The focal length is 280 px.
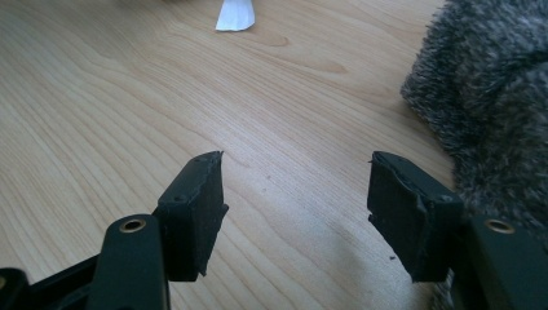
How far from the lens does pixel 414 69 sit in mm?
146

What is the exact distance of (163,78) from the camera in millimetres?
207

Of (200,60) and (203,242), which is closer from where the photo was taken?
(203,242)

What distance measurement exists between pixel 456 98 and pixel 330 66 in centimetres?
8.3

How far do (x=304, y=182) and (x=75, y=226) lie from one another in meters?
0.13

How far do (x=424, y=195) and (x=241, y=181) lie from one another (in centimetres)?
10.5

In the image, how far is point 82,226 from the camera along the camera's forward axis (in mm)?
156

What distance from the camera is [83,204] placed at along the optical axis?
16.3 cm

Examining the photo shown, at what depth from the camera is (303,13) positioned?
227mm

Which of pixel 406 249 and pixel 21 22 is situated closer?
pixel 406 249

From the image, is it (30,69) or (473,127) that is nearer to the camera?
(473,127)

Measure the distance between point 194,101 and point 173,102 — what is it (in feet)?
0.05

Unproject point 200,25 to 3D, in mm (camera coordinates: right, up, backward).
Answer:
(-60, 108, -233)

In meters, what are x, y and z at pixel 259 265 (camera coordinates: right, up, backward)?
(-0.007, -0.054, -0.137)

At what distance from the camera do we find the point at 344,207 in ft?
0.48

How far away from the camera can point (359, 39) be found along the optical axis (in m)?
0.20

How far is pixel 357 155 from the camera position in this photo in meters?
0.16
